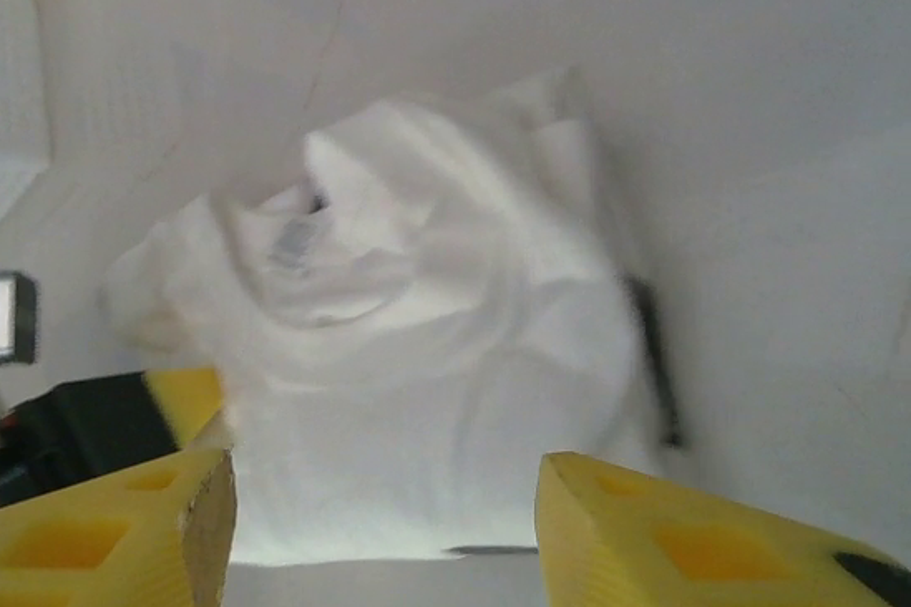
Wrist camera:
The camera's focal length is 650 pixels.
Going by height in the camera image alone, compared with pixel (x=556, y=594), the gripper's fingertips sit higher.
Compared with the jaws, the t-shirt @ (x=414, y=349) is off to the right.
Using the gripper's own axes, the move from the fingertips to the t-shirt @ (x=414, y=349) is 0.010 m right, 0.060 m down and 0.117 m forward.
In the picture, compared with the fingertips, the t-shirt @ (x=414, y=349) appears higher.
